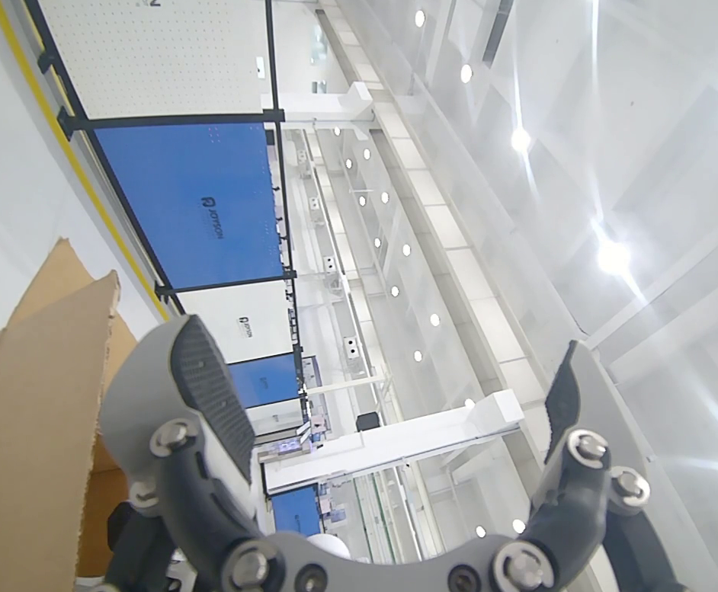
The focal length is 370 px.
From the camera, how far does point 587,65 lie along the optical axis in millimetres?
4216

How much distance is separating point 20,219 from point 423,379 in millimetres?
6596

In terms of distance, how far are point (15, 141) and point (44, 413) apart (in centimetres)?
203.2

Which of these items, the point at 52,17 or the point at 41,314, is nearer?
the point at 41,314

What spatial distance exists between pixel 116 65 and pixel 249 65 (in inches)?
25.29

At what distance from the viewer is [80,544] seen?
0.429 metres

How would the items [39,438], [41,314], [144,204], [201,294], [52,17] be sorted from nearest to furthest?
[39,438] < [41,314] < [52,17] < [144,204] < [201,294]

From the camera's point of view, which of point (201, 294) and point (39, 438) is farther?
point (201, 294)

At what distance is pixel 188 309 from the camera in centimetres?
338.4

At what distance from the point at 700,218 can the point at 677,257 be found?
44.9 cm

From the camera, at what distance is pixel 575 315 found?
4.863 m

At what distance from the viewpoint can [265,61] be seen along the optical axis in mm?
2061

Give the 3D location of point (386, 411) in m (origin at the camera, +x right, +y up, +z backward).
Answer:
(0.560, -2.303, -7.125)

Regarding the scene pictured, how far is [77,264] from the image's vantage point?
389mm

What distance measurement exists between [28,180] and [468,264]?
575.4cm

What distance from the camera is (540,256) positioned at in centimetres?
529.5

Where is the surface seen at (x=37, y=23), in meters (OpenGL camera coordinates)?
(-1.460, 1.236, -1.697)

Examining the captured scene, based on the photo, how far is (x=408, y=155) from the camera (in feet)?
24.223

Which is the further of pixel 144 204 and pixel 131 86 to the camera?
pixel 144 204

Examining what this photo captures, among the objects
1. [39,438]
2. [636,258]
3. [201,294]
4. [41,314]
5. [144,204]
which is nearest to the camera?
[39,438]

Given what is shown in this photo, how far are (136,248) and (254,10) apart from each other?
1.757 metres

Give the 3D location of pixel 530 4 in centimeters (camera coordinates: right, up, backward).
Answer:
(224.6, 389.5, -475.8)

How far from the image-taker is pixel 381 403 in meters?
7.168
